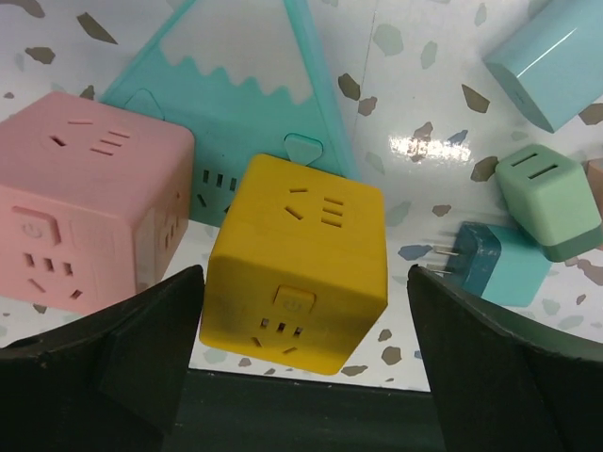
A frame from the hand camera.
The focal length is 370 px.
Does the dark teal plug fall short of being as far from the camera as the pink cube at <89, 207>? no
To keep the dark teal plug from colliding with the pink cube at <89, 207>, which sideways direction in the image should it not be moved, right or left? left
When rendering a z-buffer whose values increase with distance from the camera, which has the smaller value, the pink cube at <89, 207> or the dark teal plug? the pink cube
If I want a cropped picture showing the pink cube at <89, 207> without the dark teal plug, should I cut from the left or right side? right
